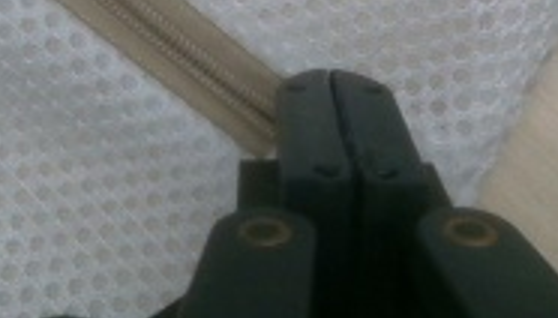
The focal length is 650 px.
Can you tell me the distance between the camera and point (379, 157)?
75 millimetres

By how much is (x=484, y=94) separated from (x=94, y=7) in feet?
0.194

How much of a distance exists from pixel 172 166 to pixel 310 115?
0.024m

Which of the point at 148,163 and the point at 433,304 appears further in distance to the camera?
the point at 148,163

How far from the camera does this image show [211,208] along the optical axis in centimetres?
9.5

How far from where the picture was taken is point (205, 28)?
9.5 centimetres

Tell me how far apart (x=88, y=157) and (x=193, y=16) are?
1.02 inches

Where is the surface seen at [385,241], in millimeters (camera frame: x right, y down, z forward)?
(12, 9, 74)

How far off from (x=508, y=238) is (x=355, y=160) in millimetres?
19

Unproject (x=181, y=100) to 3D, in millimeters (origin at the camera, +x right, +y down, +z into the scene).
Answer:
(-14, -9, 94)

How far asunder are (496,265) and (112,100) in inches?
2.24

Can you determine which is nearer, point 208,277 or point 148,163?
point 208,277

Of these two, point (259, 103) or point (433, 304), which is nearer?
point (433, 304)

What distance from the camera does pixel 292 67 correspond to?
95mm

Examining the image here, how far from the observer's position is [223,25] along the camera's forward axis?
0.312 feet

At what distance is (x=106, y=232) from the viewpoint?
0.096 metres

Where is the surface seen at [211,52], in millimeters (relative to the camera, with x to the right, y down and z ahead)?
(-10, -16, 94)

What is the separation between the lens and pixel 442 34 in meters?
0.095

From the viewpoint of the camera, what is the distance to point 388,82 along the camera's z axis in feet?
0.316

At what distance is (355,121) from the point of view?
8.1 centimetres

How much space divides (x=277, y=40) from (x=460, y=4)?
2.8 cm
